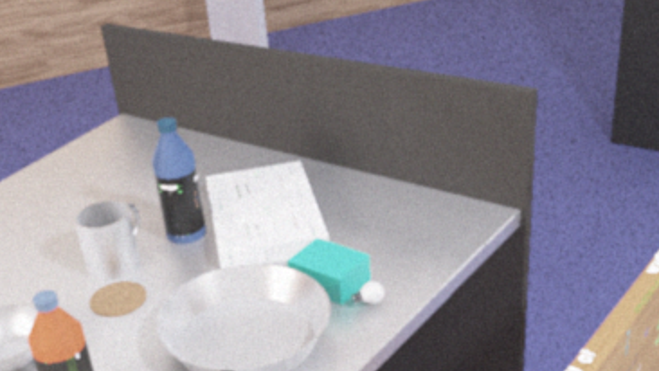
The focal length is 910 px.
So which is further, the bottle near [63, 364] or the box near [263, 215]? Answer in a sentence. The box lies farther out.
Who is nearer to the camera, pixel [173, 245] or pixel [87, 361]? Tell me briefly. Looks like pixel [87, 361].
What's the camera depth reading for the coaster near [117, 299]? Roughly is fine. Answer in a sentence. I'd estimate 1.4 m.
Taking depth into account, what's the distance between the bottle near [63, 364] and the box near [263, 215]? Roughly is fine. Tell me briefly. Estimated: 0.5 m.
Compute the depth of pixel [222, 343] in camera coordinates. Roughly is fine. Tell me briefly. 1.3 m.
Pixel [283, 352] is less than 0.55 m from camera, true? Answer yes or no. No
